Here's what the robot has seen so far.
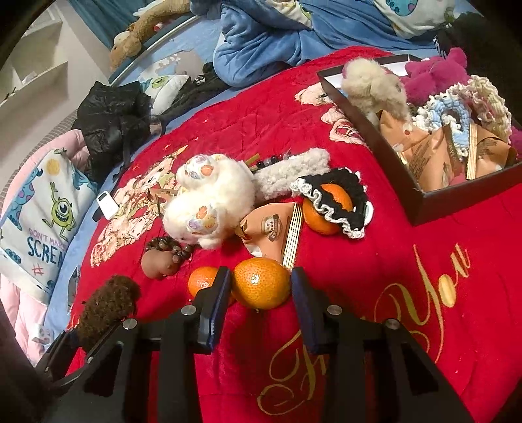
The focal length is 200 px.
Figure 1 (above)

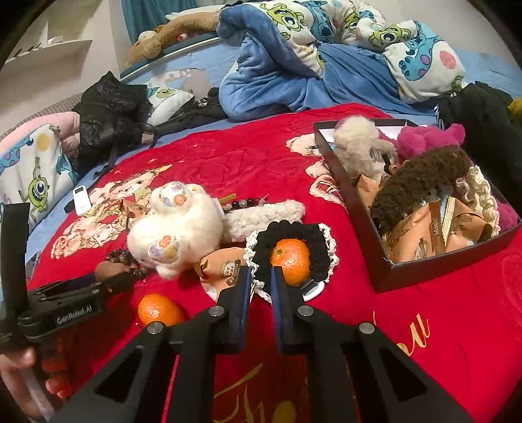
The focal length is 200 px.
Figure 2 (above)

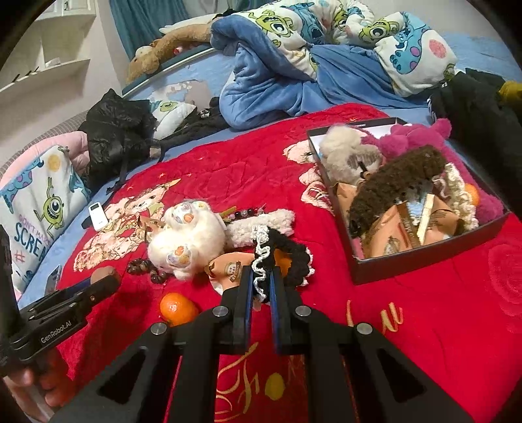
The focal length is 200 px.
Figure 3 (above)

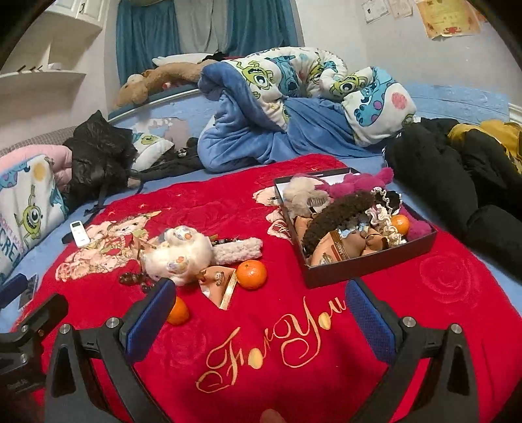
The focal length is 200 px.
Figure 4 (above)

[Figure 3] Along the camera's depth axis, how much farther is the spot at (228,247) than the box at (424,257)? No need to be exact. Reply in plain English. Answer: The spot at (228,247) is farther by 0.09 metres.
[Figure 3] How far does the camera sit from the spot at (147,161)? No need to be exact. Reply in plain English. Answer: Close to 0.80 metres.
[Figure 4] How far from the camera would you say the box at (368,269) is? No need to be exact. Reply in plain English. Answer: Close to 0.22 metres.
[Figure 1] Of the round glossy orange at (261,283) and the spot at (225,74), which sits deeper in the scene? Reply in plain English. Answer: It's the spot at (225,74).
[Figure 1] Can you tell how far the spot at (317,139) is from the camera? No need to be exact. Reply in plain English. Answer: About 0.22 metres.
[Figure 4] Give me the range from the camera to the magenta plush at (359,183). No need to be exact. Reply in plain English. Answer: Roughly 0.32 metres from the viewpoint.
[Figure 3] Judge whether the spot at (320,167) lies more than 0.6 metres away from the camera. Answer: no
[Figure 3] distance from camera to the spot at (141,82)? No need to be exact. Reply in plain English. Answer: About 0.92 metres.
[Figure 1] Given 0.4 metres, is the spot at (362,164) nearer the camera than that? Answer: yes
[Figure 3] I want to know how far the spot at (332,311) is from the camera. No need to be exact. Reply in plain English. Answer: 0.14 metres from the camera.
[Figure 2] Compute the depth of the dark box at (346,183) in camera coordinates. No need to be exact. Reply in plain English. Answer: Roughly 0.19 metres from the viewpoint.
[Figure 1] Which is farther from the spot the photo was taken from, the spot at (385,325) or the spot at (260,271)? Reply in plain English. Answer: It would be the spot at (260,271).
